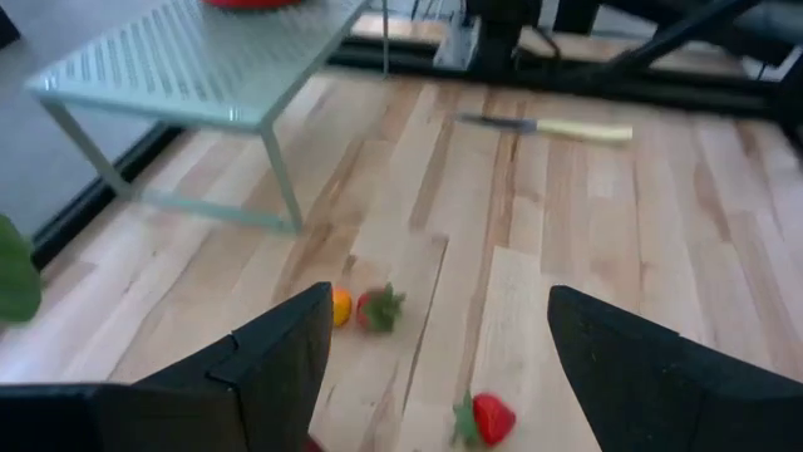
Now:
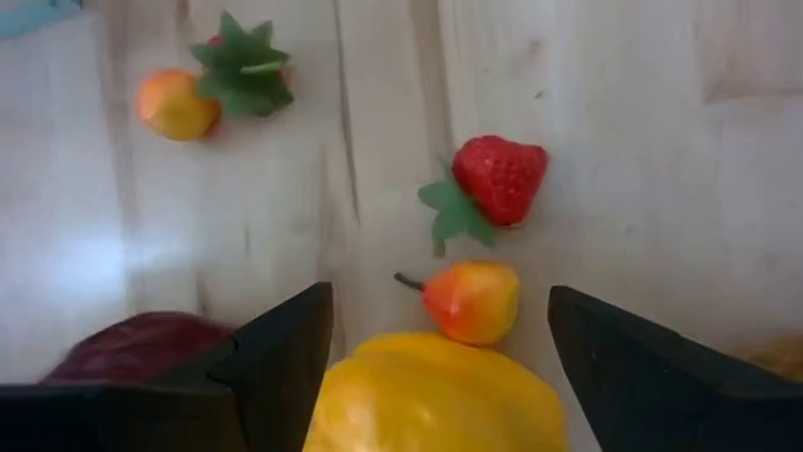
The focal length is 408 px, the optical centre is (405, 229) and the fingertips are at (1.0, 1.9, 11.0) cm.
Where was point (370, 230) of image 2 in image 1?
[408, 421]
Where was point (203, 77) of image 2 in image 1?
[361, 302]
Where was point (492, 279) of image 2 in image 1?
out of view
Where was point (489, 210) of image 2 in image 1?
[486, 431]
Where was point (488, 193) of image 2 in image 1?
[487, 423]
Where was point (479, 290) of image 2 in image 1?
out of view
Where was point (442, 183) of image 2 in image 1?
[465, 408]
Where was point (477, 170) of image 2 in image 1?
[485, 408]
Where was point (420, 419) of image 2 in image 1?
out of view
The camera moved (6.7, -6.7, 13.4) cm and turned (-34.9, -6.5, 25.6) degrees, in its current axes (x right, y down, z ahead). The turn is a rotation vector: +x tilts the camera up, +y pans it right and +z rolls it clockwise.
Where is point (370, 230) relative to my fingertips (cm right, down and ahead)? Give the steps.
Same point in image 1: (408, 421)
Lens distortion: small
Without the rotation = (408, 421) rotated by (34.9, 6.5, -25.6) degrees = (476, 139)
Disparity in x = 476 - 370 = 106 px
Pixels from centre = 476 - 405 = 71 px
Depth = (focal length * move right - pixels from centre * move ahead) / disparity = (408 * 6.7 - 71 * 13.4) / 106 = (2733.6 - 951.4) / 106 = 1782.2 / 106 = 16.8 cm
Right of the camera = (x - centre x) * depth / focal length = (370 - 405) * 16.8 / 408 = -1.4 cm
Down from the camera = (y - centre y) * depth / focal length = (230 - 229) * 16.8 / 408 = 0.0 cm
From the fingertips = (right, down, depth) - fingertips = (-1.4, 0.0, 16.8) - (1.0, 1.9, 11.0) = (-2.4, -1.9, 5.8) cm
Between the fingers? no
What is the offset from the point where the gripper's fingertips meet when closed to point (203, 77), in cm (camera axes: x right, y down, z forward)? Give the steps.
Same point in image 1: (361, 302)
Lens distortion: small
Without the rotation = (361, 302) rotated by (34.9, 6.5, -25.6) degrees = (385, 52)
Disparity in x = 385 - 203 = 182 px
Pixels from centre = 385 - 405 = -20 px
Depth = (focal length * move right - pixels from centre * move ahead) / disparity = (408 * 6.7 - (-20) * 13.4) / 182 = (2733.6 - (-268)) / 182 = 3001.6 / 182 = 16.5 cm
Right of the camera = (x - centre x) * depth / focal length = (203 - 405) * 16.5 / 408 = -8.2 cm
Down from the camera = (y - centre y) * depth / focal length = (77 - 229) * 16.5 / 408 = -6.1 cm
From the fingertips = (right, down, depth) - fingertips = (-8.2, -6.1, 16.5) - (1.0, 1.9, 11.0) = (-9.2, -8.0, 5.5) cm
Between the fingers? no
